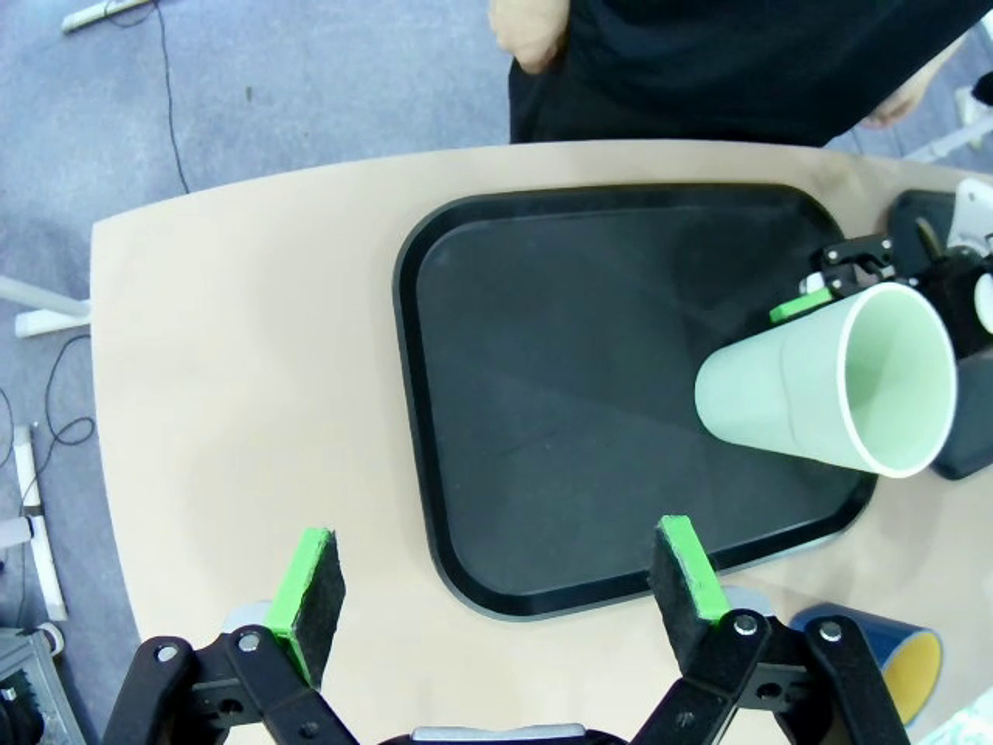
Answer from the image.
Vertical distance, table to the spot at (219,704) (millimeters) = 247
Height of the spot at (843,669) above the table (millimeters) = 272
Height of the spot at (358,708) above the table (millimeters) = 0
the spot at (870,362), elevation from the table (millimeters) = 121
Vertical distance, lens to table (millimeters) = 344
